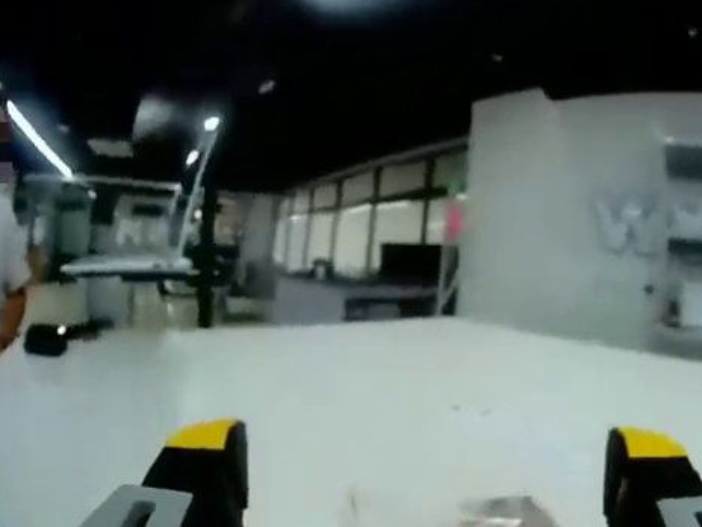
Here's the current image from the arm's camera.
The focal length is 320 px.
(1) nearer the camera? point (568, 435) or point (587, 120)
1: point (587, 120)
2: point (568, 435)
Solution: 2: point (568, 435)
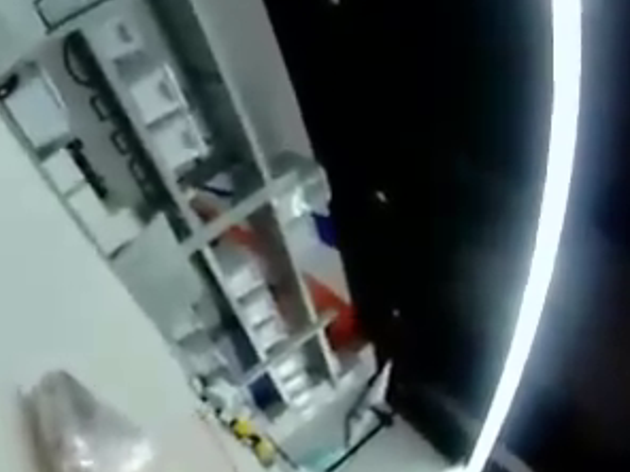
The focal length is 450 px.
(2) nearer the camera? point (514, 239) or point (603, 192)
1: point (514, 239)
2: point (603, 192)
Solution: 2: point (603, 192)
